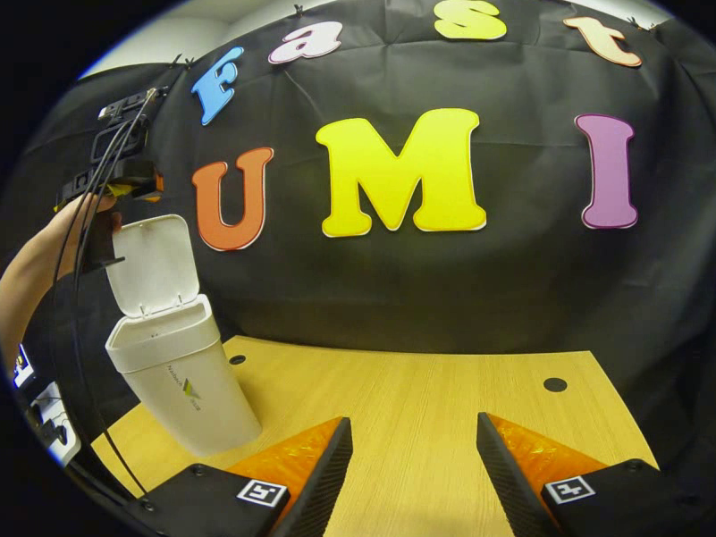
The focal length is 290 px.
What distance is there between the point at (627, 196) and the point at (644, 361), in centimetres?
53.2 centimetres
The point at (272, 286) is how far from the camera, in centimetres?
Depth: 76.3 centimetres.
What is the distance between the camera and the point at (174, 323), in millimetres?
Roughly 513 millimetres.
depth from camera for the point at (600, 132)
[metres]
The depth is 0.375 metres.
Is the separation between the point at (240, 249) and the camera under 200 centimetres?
Yes
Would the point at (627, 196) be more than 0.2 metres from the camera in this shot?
Yes
